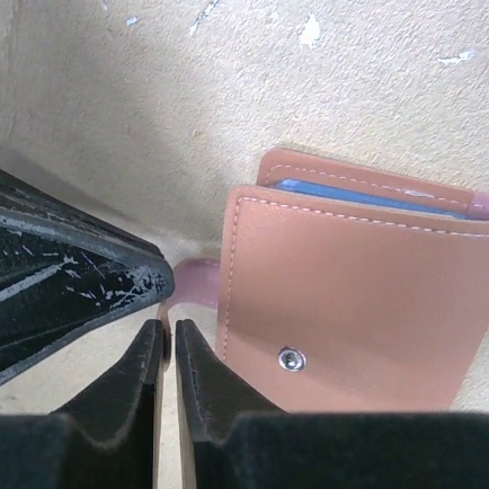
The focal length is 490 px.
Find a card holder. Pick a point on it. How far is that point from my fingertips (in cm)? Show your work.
Where the fingertips would meet: at (168, 328), depth ≈ 15.0 cm
Card holder: at (362, 286), depth ≈ 13.5 cm
Forward = object depth − fingertip depth = 13.5 − 15.0 = -1.5 cm
Right of the fingertips ≈ 5.4 cm
Down from the fingertips ≈ -1.3 cm
Total distance = √(forward² + right² + down²) = √((-1.5)² + 5.4² + (-1.3)²) = 5.8 cm
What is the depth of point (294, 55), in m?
0.135
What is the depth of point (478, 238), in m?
0.119
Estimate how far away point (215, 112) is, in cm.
15.0
